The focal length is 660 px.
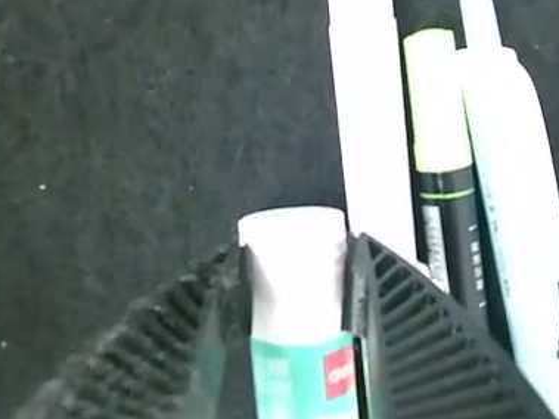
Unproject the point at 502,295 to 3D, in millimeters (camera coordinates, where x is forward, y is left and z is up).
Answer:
(131, -44, -17)

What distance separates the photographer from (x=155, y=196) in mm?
135

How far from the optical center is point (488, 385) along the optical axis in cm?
9.5

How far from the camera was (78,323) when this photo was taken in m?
0.140

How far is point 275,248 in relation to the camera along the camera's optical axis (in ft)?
0.385

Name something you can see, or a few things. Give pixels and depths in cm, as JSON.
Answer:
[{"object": "black table", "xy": [65, 8], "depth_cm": 13.0}, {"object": "white-capped teal stick", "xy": [295, 251], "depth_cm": 11.7}]

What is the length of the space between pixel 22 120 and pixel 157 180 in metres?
0.028

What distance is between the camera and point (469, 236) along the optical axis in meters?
0.126

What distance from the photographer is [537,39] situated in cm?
12.4

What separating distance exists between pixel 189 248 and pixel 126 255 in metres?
0.013

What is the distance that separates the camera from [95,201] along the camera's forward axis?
0.446 ft

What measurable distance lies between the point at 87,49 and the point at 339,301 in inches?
2.70

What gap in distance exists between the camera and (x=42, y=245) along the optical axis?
138 millimetres

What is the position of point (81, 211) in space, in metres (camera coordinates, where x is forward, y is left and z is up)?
(0.136, 0.039, 0.000)

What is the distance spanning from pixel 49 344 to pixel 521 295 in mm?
95
